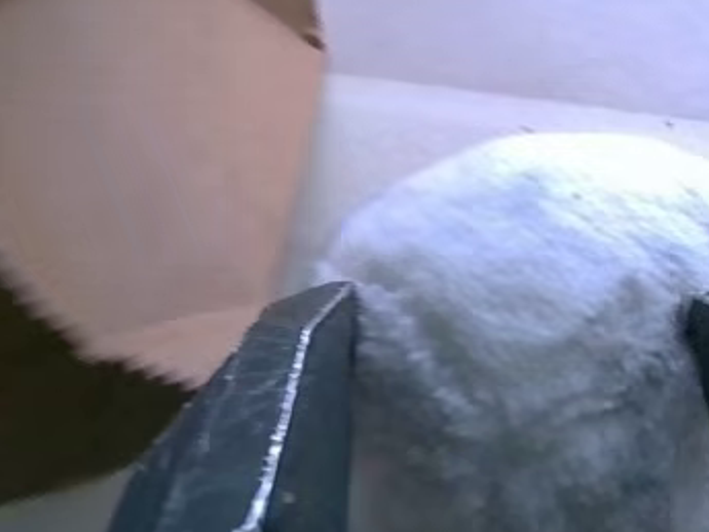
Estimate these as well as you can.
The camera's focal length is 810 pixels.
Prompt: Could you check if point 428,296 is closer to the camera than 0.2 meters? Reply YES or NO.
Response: YES

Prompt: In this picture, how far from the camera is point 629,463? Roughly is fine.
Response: 0.09 meters

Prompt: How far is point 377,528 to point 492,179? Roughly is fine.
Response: 0.04 meters

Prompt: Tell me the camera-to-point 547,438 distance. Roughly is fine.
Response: 0.09 meters

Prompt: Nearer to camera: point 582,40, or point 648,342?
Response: point 648,342

